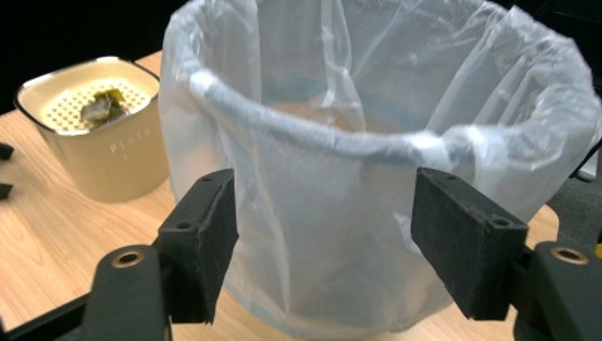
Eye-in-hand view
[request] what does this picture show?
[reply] A black two-fingered gripper is positioned around a bin lined with a translucent plastic bag on a wooden table, with a cream container beside it.
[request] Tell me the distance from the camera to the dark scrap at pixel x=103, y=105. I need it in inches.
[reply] 14.5 inches.
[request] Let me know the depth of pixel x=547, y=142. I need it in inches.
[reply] I'd say 5.6 inches.
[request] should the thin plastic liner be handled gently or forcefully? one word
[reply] Gently
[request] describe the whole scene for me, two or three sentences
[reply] A bin with a translucent plastic liner folded over its rim stands on a light wood-grain table, with black gripper fingers on either side in the foreground. To its left is a cream container with a dark rim and a perforated insert holding some dark greenish-brown scraps. The background is mostly dark.
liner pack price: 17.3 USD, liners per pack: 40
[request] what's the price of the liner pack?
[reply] The liner pack costs 17.3 USD.
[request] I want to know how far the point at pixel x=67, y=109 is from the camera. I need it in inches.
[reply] It's 15.5 inches away.
